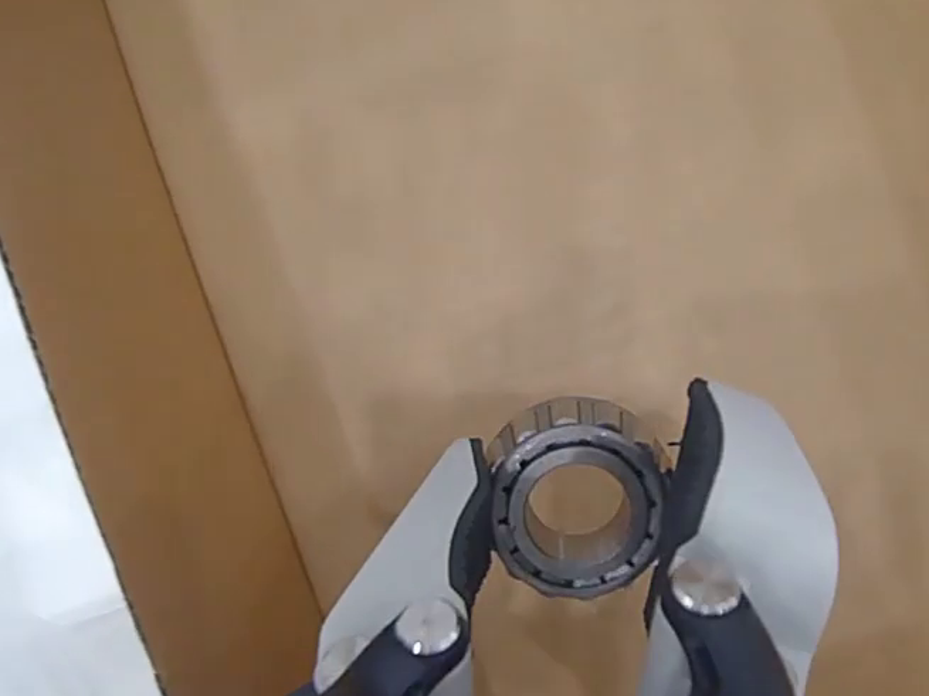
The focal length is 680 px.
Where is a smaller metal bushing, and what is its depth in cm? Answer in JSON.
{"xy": [570, 430], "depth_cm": 12.0}
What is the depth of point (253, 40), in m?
0.168
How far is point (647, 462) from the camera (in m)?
0.120
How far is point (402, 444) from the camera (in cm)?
17.1
